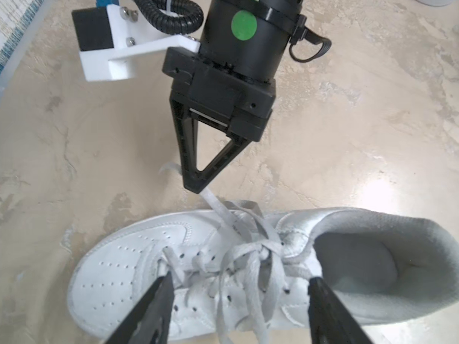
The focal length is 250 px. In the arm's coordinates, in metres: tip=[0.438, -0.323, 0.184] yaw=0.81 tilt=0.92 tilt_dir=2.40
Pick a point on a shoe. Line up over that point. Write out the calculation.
Shoe: pixel (243, 259)
Going straight down, the gripper lands at: (239, 287)
Error right in the picture: about 0.002 m
Error up in the picture: about 0.015 m
Picture right, in the arm's axes = (cos(yaw), sin(yaw)) = (cos(0.81), sin(0.81)) = (0.689, 0.724)
Picture up, in the arm's axes = (-sin(yaw), cos(yaw)) = (-0.724, 0.689)
Move = error right * picture right + error up * picture up = 0.002 * (0.689, 0.724) + 0.015 * (-0.724, 0.689) = (-0.009, 0.012) m
Target = tip + move = (0.438, -0.323) + (-0.009, 0.012) = (0.429, -0.311) m
Distance to move = sqrt((-0.009)^2 + 0.012^2) = 0.015 m
Lined up before the move (within 0.02 m)? 0.015 < 0.02, so yes
